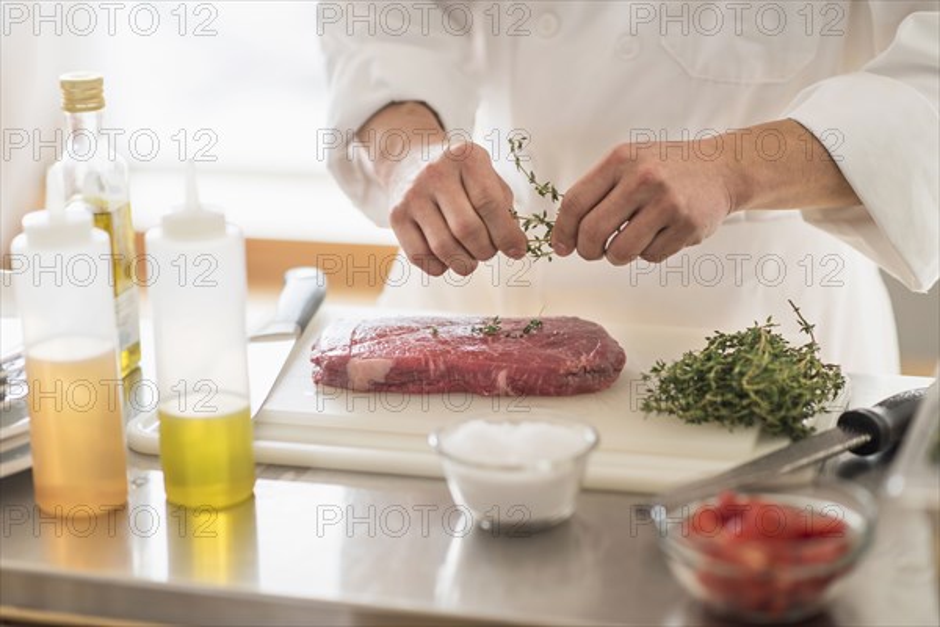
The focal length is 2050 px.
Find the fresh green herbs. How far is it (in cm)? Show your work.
Position in the image: (746, 381)
Edges: (649, 387), (842, 376)
Apparent size = sqrt((842 - 649)^2 + (387 - 376)^2) = 193 px
Physical size: about 13.0 cm
Distance = focal length * physical size / apparent size = 2050 * 13.0 / 193 = 138.1 cm
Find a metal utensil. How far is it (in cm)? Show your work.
Position in the image: (810, 450)
Edges: (654, 510), (923, 397)
Apparent size = sqrt((923 - 654)^2 + (510 - 397)^2) = 292 px
Physical size: about 19.0 cm
Distance = focal length * physical size / apparent size = 2050 * 19.0 / 292 = 133.4 cm
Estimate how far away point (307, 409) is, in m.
1.41
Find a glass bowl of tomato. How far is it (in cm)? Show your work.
Position in the image: (768, 547)
Edges: (668, 563), (873, 532)
Apparent size = sqrt((873 - 668)^2 + (563 - 532)^2) = 207 px
Physical size: about 11.6 cm
Distance = focal length * physical size / apparent size = 2050 * 11.6 / 207 = 114.9 cm
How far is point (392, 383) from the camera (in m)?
1.44
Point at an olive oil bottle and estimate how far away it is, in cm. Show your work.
Position in the image: (101, 198)
Edges: (72, 72), (135, 367)
Apparent size = sqrt((135 - 72)^2 + (367 - 72)^2) = 302 px
Physical size: about 21.0 cm
Distance = focal length * physical size / apparent size = 2050 * 21.0 / 302 = 142.5 cm
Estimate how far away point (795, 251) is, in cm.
175.1
